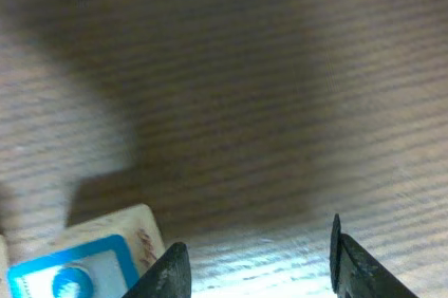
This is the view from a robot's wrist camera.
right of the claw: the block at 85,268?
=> Nope
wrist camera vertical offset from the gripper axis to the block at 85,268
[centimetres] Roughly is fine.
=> 1 up
